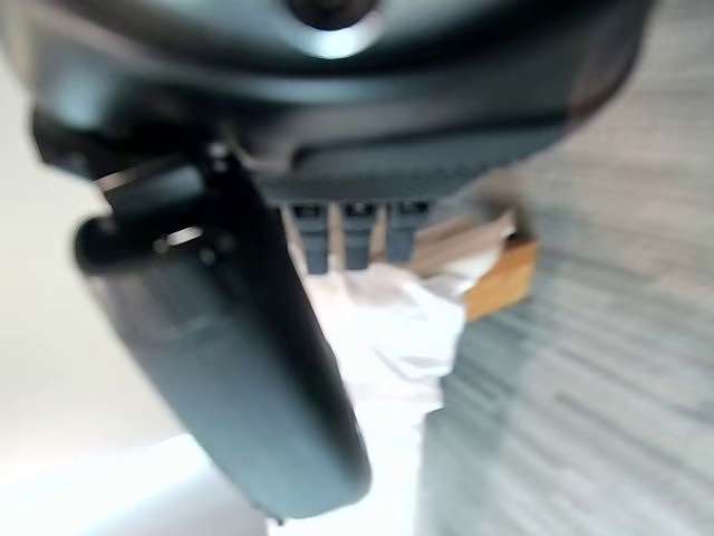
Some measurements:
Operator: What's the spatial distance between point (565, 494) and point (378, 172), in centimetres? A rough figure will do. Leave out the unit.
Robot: 115
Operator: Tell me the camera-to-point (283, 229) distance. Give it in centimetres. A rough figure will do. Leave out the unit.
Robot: 6
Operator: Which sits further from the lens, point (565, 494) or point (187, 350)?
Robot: point (565, 494)
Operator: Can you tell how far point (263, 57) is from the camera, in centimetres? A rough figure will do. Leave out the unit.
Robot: 5
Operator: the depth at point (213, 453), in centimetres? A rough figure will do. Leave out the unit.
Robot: 6
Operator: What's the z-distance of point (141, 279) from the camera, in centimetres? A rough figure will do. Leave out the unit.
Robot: 5
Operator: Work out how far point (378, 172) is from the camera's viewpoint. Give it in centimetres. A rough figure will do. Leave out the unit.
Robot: 6
